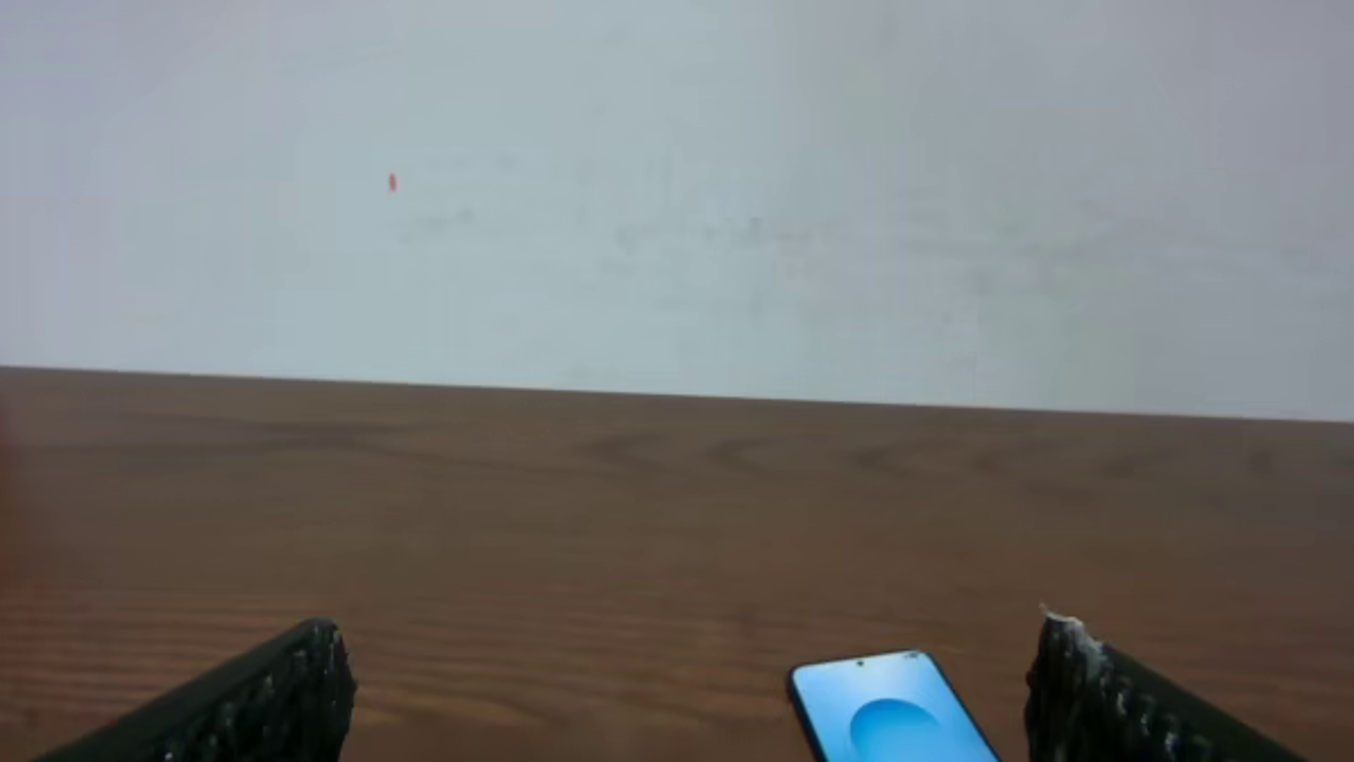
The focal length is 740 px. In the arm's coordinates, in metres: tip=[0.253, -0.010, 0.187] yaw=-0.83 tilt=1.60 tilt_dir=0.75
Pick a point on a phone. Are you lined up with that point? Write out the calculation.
Phone: pixel (896, 740)
Spot straight below the gripper: below the image
Gap right in the image ≈ 0.095 m
Gap up in the image ≈ 0.161 m
Image right, in the arm's axes = (cos(yaw), sin(yaw)) = (cos(-0.83), sin(-0.83)) = (0.675, -0.738)
Image up, in the arm's axes = (-sin(yaw), cos(yaw)) = (0.738, 0.675)
Move = gap right × image right + gap up × image up = 0.095 × (0.675, -0.738) + 0.161 × (0.738, 0.675) = (0.183, 0.039) m
New position = tip + move = (0.253, -0.010) + (0.183, 0.039) = (0.436, 0.029) m
Distance to move = √(0.183² + 0.039²) = 0.187 m
Lined up (within 0.02 m)? 0.187 ≥ 0.02, so no
